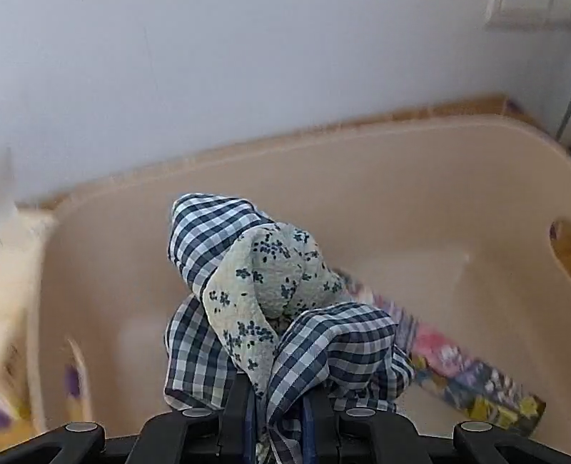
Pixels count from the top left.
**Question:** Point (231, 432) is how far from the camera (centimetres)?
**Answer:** 9.6 cm.

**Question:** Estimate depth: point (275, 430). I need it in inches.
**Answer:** 4.5 in.

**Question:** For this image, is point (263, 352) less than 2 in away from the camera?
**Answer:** No.

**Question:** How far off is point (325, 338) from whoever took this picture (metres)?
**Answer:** 0.116 m.

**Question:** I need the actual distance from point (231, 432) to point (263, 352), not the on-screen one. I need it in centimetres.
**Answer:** 2.4 cm.

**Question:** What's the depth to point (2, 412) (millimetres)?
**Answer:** 314 mm.

